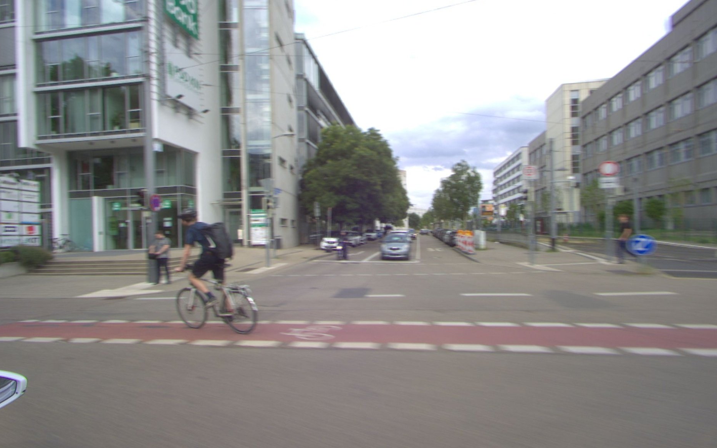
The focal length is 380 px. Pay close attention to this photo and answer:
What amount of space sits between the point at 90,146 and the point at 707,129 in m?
52.8

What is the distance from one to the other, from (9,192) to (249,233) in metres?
12.6

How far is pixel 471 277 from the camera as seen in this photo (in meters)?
12.1

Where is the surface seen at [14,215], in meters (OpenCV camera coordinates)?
(-15.31, -0.36, 16.88)

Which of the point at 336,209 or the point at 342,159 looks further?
the point at 336,209

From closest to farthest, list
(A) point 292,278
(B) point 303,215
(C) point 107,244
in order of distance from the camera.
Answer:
(A) point 292,278 < (C) point 107,244 < (B) point 303,215

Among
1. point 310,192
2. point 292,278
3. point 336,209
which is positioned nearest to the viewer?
point 292,278

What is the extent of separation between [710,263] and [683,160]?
114ft

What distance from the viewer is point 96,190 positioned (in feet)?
84.7

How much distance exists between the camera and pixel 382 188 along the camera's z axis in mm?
35205

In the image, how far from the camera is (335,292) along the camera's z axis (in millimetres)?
10171

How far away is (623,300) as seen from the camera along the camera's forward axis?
25.3ft

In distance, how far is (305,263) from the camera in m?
19.2

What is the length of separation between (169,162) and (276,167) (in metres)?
7.00

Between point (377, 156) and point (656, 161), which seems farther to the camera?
point (656, 161)

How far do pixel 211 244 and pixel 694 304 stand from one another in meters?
8.78

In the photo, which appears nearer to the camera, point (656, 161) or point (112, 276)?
point (112, 276)

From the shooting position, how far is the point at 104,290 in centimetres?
1187

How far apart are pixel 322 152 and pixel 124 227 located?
52.6 feet

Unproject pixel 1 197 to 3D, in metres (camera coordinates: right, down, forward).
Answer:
(-15.42, -1.12, 16.38)

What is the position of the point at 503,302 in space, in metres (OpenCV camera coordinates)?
(3.05, 1.58, 7.89)

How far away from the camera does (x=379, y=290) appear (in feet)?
33.0

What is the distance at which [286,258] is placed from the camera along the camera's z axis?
20751 millimetres
